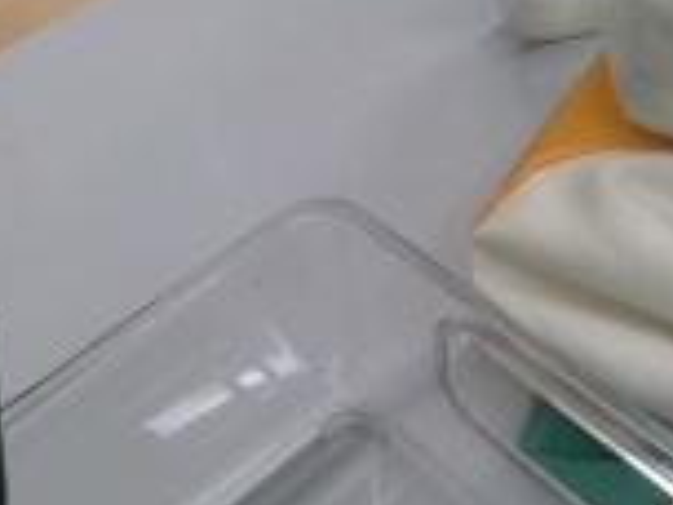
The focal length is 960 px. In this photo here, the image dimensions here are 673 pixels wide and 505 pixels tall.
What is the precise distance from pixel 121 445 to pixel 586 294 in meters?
0.127

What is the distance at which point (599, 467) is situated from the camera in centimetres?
22.4

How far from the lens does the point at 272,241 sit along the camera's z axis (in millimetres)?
301

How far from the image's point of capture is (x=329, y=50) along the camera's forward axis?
0.367 metres

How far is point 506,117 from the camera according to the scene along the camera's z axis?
0.330 metres

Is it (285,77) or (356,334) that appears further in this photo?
(285,77)

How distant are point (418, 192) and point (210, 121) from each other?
8.4 centimetres

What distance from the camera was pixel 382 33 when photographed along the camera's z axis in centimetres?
37.0

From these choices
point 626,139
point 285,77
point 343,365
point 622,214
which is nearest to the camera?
point 622,214

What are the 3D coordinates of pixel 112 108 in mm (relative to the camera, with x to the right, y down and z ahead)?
(-84, -53, 357)

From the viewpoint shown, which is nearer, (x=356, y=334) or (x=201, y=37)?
(x=356, y=334)

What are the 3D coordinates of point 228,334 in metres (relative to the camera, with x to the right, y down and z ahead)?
(-0.032, 0.024, 0.278)

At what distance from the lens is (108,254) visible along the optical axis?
305 mm

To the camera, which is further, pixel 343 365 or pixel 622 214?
pixel 343 365

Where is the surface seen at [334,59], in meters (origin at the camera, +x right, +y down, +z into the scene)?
(-0.001, -0.071, 0.362)

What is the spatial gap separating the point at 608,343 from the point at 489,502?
0.049 meters

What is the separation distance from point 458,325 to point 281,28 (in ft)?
0.532

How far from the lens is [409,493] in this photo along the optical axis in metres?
0.237

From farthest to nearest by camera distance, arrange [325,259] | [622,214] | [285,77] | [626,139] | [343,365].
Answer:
[285,77]
[325,259]
[343,365]
[626,139]
[622,214]

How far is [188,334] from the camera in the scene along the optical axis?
0.918 feet

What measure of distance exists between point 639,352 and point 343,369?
0.083 meters

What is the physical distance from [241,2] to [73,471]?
21.7 centimetres

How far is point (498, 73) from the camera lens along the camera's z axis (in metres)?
0.347
